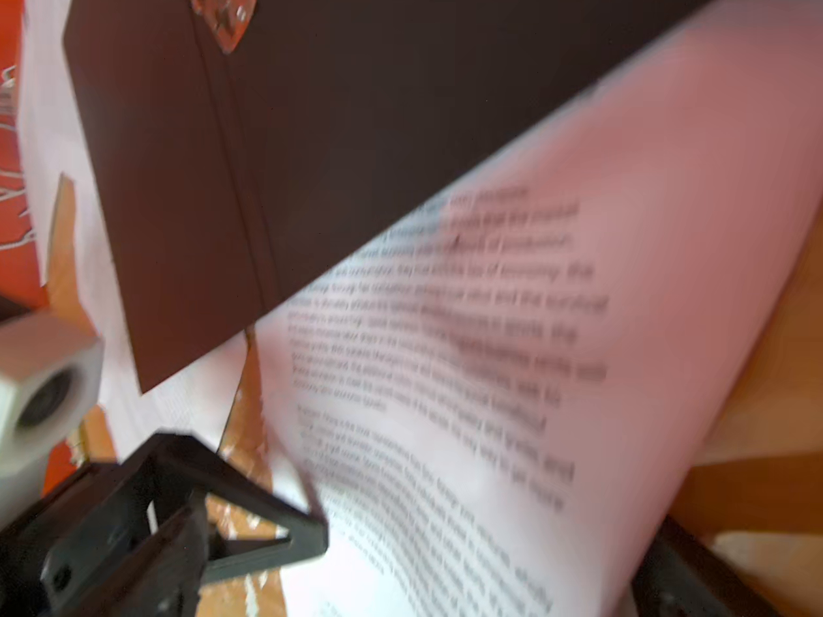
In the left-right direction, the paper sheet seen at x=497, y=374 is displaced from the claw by 22 millimeters right.
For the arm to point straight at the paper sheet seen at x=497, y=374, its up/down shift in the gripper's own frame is 14 millimeters up.
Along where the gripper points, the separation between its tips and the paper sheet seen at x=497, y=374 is 30 millimeters.
